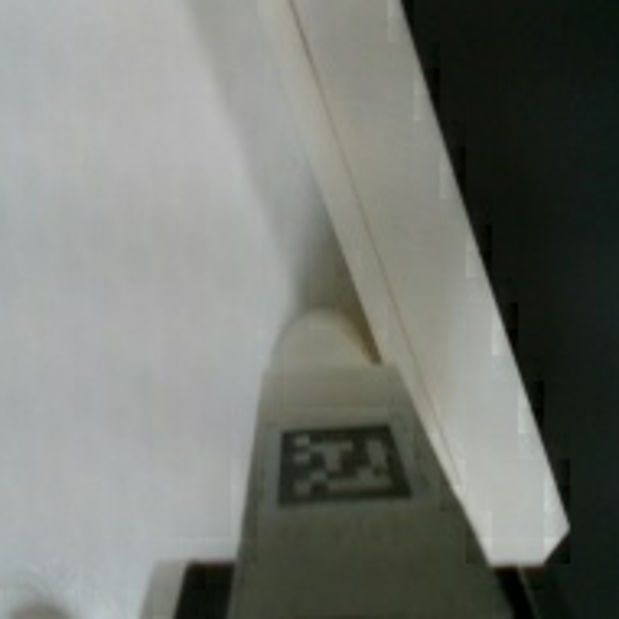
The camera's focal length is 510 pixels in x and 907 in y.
Find the distance between the spot at (11,73) and the spot at (14,405). Give it in mm. Tell me briefly. -> Close to 51 millimetres.
Please tell me the depth of the spot at (614,17) as seen from the camera. Give it in mm. Tell me briefly. -> 145 millimetres, roughly.
Is the spot at (597,285) less than 80 millimetres from the camera? Reply YES or NO. -> NO
How far from the camera would you say the spot at (11,73) is, in mm? Tell me briefly. -> The camera is 136 millimetres from the spot at (11,73).
